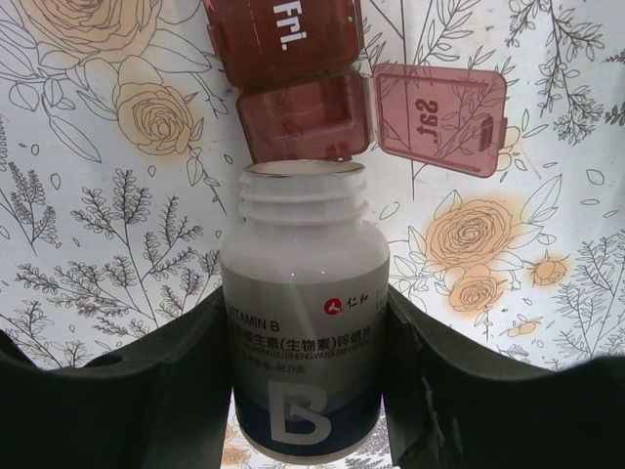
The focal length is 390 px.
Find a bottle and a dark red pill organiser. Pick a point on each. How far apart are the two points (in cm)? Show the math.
Bottle: at (305, 266), depth: about 9.4 cm
Dark red pill organiser: at (305, 106), depth: about 11.3 cm
Difference across the image: about 4.5 cm
Depth difference = 11.3 - 9.4 = 1.9 cm
Straight-line distance = sqrt(difference across the image^2 + depth difference^2) = sqrt(4.5^2 + 1.9^2) = 4.9 cm
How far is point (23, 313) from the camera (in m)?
0.185
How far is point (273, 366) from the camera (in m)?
0.102
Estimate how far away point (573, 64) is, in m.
0.135
